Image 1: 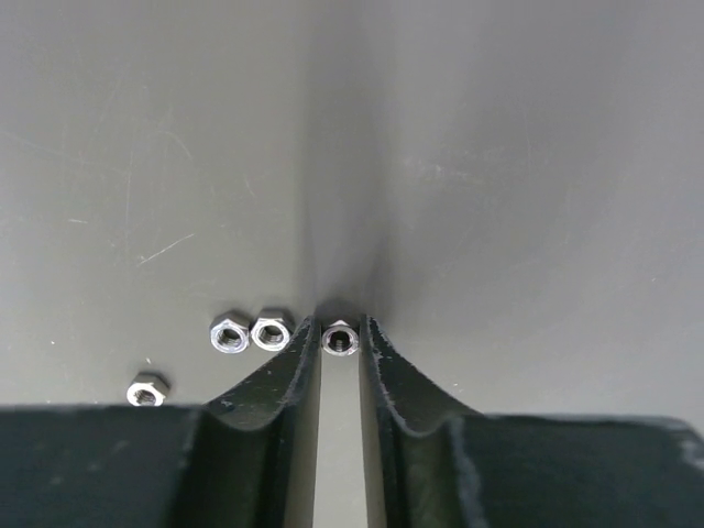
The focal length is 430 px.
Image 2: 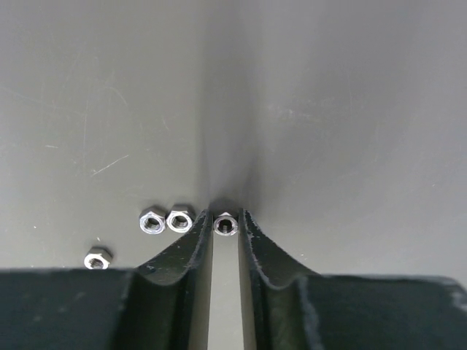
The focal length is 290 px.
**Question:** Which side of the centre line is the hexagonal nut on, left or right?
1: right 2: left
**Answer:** 2

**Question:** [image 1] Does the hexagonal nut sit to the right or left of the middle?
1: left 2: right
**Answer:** 1

